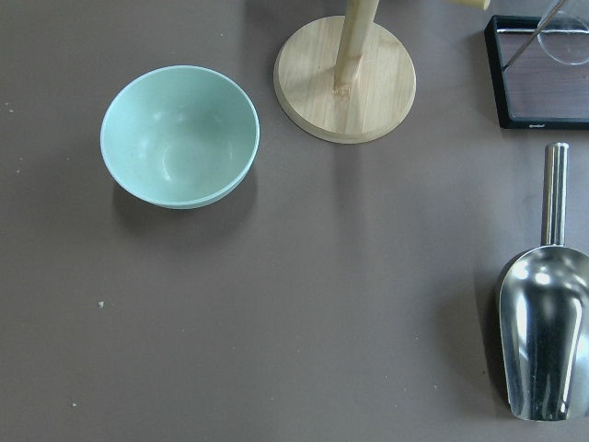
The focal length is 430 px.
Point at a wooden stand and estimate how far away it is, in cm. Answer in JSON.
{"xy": [344, 73], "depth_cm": 42.1}
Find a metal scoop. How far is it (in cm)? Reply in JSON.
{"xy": [545, 285], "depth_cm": 37.3}
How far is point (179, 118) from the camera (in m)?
0.408
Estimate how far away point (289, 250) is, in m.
0.396
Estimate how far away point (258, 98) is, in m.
0.441
